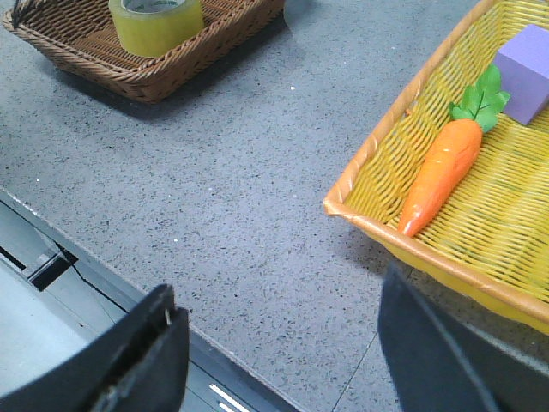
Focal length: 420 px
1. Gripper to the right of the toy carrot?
no
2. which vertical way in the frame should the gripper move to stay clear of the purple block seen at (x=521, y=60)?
down
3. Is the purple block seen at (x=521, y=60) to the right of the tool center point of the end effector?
yes
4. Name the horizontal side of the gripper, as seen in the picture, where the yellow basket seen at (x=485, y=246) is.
right
